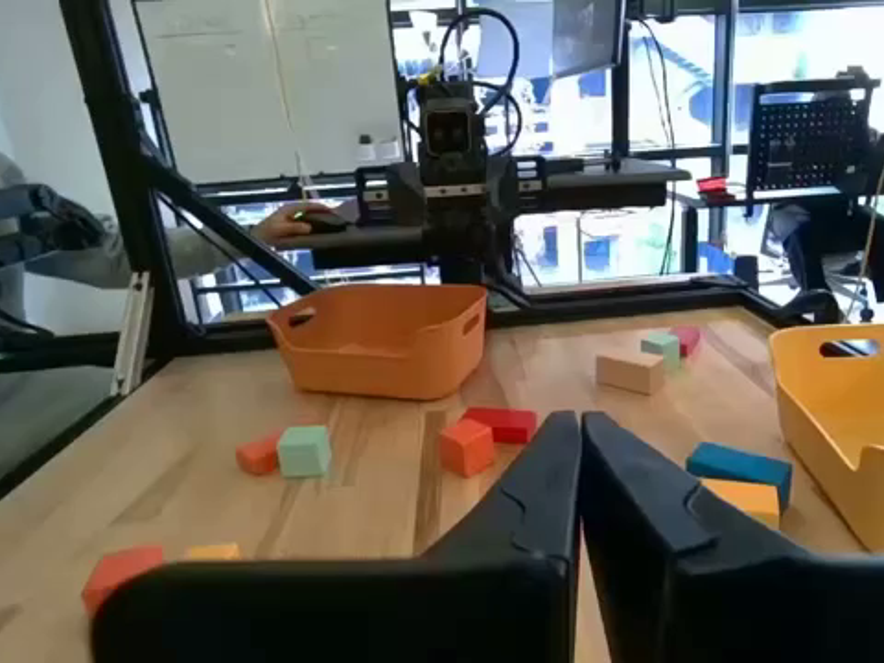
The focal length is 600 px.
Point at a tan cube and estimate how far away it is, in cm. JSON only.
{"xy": [632, 371], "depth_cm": 56.1}
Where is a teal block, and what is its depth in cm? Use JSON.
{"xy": [304, 448], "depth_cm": 44.8}
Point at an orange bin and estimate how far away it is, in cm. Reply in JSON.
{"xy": [424, 339], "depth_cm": 53.9}
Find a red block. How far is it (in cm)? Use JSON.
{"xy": [512, 422], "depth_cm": 48.9}
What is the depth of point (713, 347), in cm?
66.5
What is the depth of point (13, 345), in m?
0.733
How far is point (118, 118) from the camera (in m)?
0.639
